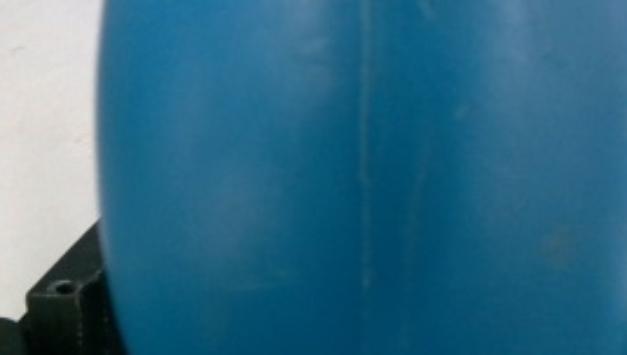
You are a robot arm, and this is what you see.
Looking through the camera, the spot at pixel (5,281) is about 205 mm away.
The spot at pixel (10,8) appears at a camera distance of 292 mm.
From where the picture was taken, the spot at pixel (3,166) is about 235 mm away.
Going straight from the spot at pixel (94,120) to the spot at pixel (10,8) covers 111 mm.
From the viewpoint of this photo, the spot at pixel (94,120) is 245 mm away.
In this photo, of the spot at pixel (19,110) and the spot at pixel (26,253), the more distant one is the spot at pixel (19,110).
